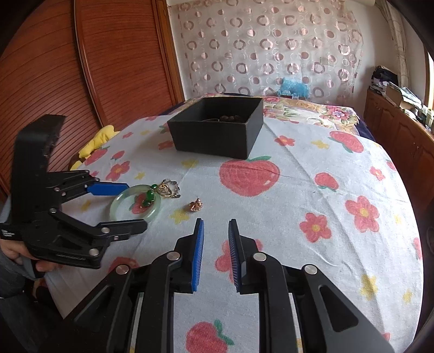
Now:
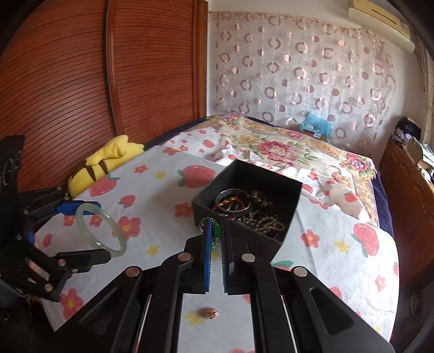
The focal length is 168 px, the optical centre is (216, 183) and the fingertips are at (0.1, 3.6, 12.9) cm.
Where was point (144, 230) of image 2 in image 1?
[133, 166]
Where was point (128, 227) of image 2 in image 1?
[119, 169]
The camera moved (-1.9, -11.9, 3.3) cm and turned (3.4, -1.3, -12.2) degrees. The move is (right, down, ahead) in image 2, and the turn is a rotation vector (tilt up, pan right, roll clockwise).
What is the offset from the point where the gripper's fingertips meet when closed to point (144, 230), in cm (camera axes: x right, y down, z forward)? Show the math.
Match in image 1: (133, 166)
Lens distortion: too large to triangulate
Depth by eye ≈ 24.5 cm
Right of the camera ≈ -11.6 cm
Down from the camera ≈ 7.6 cm
From the fingertips = (right, down, depth) − fingertips = (-11.6, 7.6, 24.5) − (0.1, 3.6, 12.9) = (-11.7, 4.0, 11.6) cm
Between the fingers? no
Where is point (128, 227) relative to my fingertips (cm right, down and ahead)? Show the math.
Match in image 1: (119, 169)
Lens distortion: too large to triangulate
Depth by eye ≈ 24.6 cm
Right of the camera ≈ -14.8 cm
Down from the camera ≈ 7.5 cm
From the fingertips = (right, down, depth) − fingertips = (-14.8, 7.5, 24.6) − (0.1, 3.6, 12.9) = (-14.9, 3.9, 11.7) cm
Between the fingers? no
